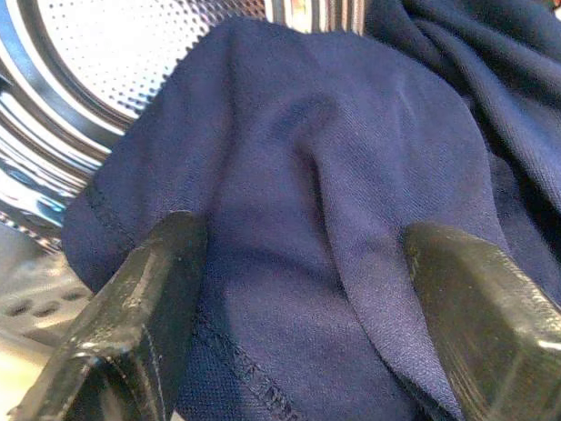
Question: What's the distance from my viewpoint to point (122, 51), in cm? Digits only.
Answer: 50.2

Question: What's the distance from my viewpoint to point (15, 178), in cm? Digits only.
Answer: 50.7

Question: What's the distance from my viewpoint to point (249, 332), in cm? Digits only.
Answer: 9.5

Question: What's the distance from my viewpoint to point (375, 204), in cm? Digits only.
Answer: 10.2

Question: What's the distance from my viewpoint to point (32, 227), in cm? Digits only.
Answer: 48.9

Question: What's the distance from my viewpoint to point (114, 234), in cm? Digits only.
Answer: 11.3

